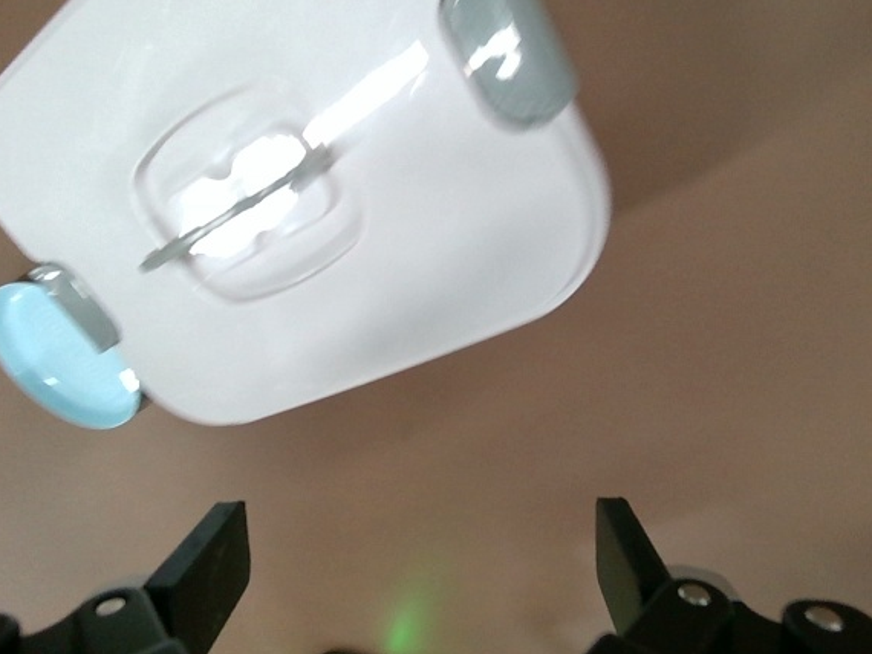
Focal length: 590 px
How much should the hand move up or down, in its own frame, to line up with the box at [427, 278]?
up by 5.2 cm
if the hand moves 30 cm straight ahead, does it still fall short of the box
Write 1 for yes and 0 for no.
0
